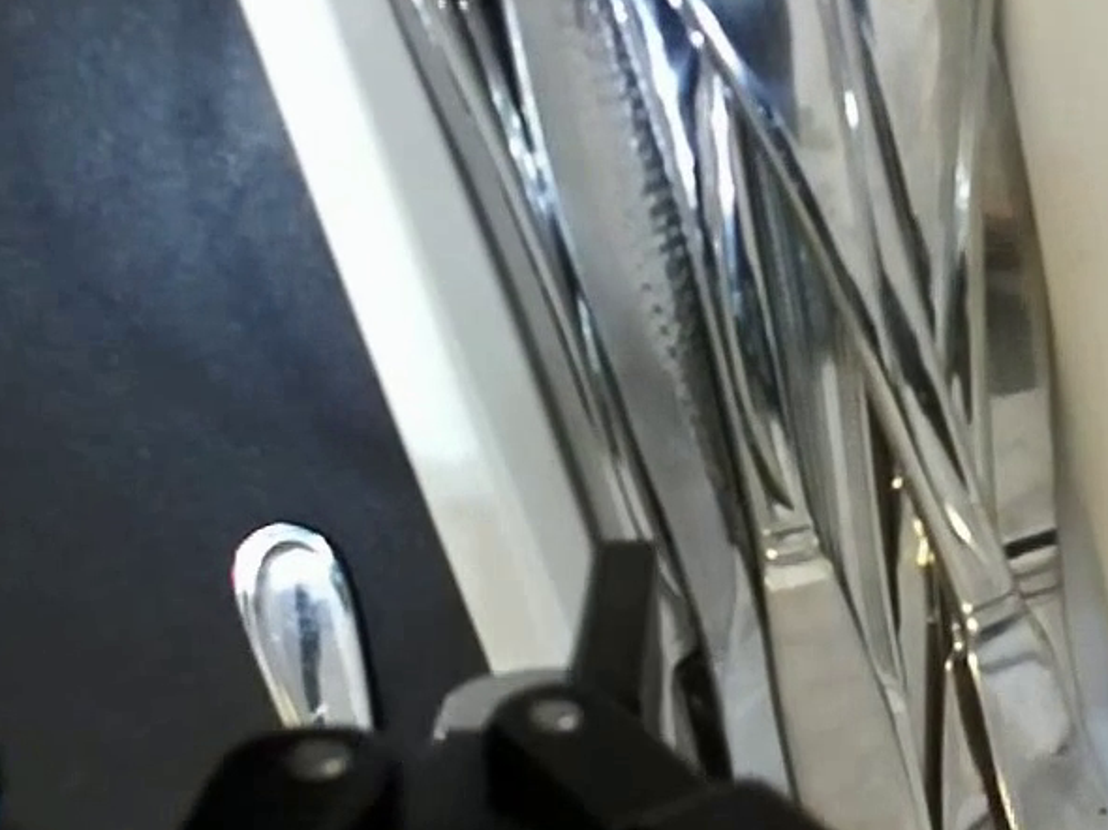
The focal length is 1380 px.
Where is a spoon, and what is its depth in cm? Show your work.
Location: (295, 609)
Edge pixels: (249, 641), (356, 618)
Span in the image = sqrt((356 - 249)^2 + (641 - 618)^2) = 109 px
Physical span ≈ 1.7 cm
Distance = focal length * physical span / span in the image = 1380 * 1.7 / 109 = 21.5 cm
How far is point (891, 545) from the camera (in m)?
0.214
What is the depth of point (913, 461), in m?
0.209
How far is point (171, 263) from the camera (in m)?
0.201
